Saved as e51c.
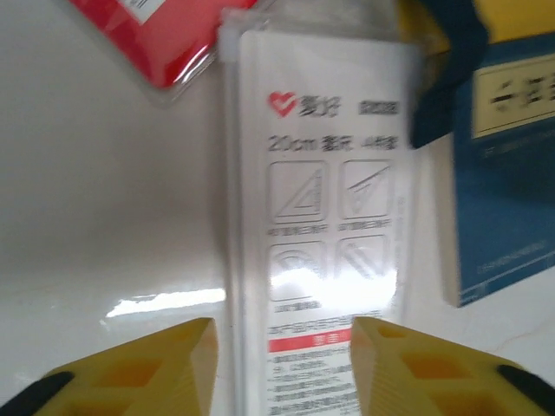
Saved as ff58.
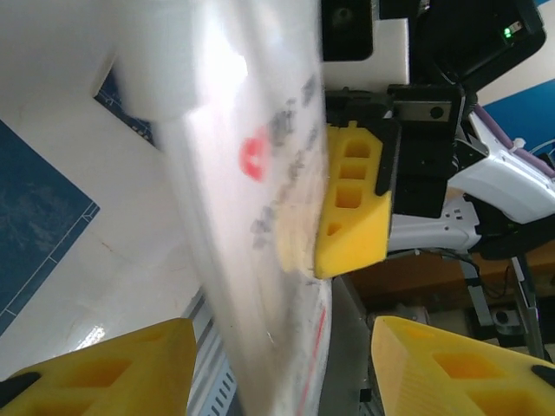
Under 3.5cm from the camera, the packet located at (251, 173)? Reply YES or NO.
NO

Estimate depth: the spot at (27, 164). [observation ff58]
The camera sees the spot at (27, 164) at a depth of 28.5cm.

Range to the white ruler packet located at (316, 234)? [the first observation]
As far as I can tell, the white ruler packet located at (316, 234) is 14.5cm from the camera.

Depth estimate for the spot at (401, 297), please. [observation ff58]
From the lens, the spot at (401, 297) is about 93.9cm away.

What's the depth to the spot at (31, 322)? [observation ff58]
Measured from the camera, the spot at (31, 322) is 26.0cm away.

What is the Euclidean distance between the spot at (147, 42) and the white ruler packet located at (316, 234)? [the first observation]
The spot at (147, 42) and the white ruler packet located at (316, 234) sit about 9.5cm from each other.

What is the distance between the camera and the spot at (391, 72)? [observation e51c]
The spot at (391, 72) is at a depth of 14.0cm.

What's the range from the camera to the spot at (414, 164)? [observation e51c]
The z-distance from the camera to the spot at (414, 164) is 15.4cm.

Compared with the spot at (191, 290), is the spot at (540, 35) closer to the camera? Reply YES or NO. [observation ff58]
YES

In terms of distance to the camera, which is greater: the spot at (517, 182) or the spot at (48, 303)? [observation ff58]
When the spot at (517, 182) and the spot at (48, 303) are compared by camera distance, the farther is the spot at (517, 182).

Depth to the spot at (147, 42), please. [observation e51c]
The camera sees the spot at (147, 42) at a depth of 11.1cm.

